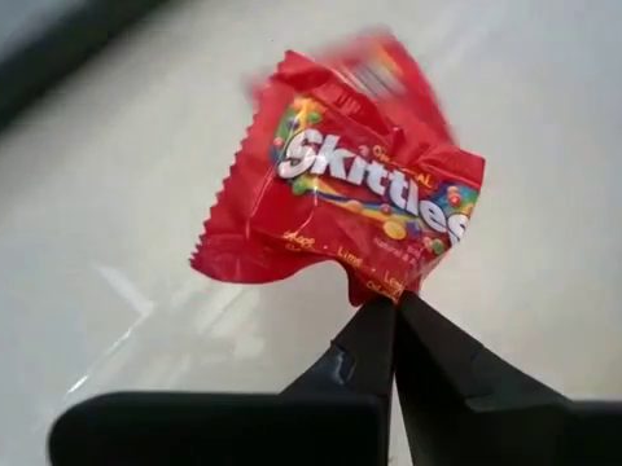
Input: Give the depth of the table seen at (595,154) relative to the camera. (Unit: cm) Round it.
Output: I'd estimate 22 cm.
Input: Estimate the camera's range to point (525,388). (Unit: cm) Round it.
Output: Estimated at 6 cm.
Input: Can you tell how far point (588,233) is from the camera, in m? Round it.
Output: Point (588,233) sits about 0.21 m away.
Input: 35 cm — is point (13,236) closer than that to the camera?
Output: yes
